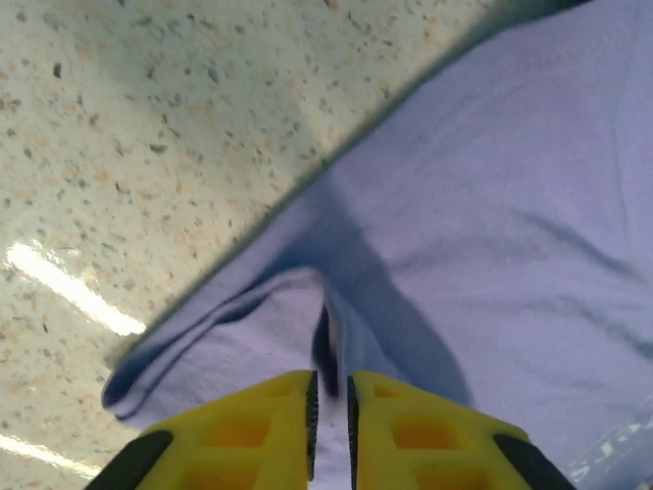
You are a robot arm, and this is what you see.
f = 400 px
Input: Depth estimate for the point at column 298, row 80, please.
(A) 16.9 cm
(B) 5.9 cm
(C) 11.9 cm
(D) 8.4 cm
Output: C
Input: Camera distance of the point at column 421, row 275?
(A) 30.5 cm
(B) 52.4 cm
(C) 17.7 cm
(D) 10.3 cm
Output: C
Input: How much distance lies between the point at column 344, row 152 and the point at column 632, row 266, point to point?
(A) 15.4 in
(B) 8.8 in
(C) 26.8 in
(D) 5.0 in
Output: B
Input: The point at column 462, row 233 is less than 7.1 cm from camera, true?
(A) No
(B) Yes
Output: A
